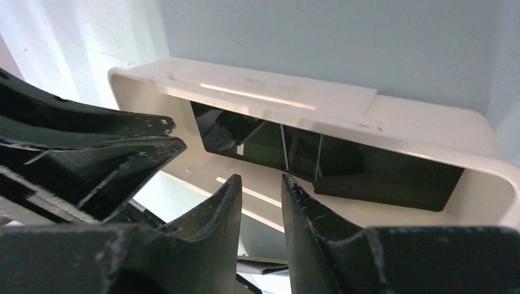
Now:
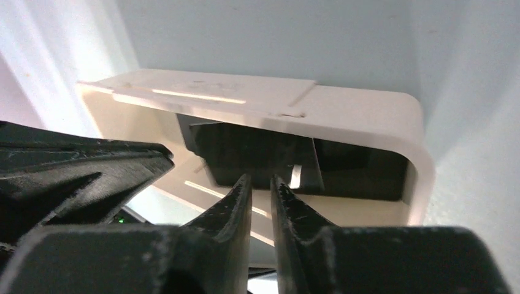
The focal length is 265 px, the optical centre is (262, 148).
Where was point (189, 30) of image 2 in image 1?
[238, 24]
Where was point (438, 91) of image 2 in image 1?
[507, 111]
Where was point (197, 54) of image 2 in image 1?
[242, 49]
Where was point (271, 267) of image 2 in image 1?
[286, 263]
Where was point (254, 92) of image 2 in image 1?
[318, 97]
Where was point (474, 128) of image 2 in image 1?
out of view
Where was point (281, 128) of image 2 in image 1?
[367, 140]
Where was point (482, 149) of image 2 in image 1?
out of view
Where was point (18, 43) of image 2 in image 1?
[20, 15]
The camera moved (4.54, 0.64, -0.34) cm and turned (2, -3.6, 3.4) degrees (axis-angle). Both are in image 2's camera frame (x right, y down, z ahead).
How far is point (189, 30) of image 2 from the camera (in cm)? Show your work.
Same point in image 1: (238, 24)
Lens distortion: small
Without the rotation = (238, 24) rotated by (-2, 3.6, -3.4) degrees = (248, 37)
Shift in x = 248 − 189 = 59 px
Pixels from centre = 248 − 262 = -14 px
Depth = (focal length × move right − pixels from centre × move ahead) ÷ shift = (265 × 4.54 − (-14) × (-0.34)) ÷ 59 = (1203.1 − 4.76) ÷ 59 = 1198.34 ÷ 59 = 20.3 cm
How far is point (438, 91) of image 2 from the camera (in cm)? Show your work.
Same point in image 1: (507, 111)
Lens distortion: small
Without the rotation = (507, 111) rotated by (-2, 3.6, -3.4) degrees = (536, 103)
Shift in x = 536 − 438 = 98 px
Pixels from centre = 536 − 262 = 274 px
Depth = (focal length × move right − pixels from centre × move ahead) ÷ shift = (265 × 4.54 − 274 × (-0.34)) ÷ 98 = (1203.1 − (-93.16)) ÷ 98 = 1296.26 ÷ 98 = 13.2 cm
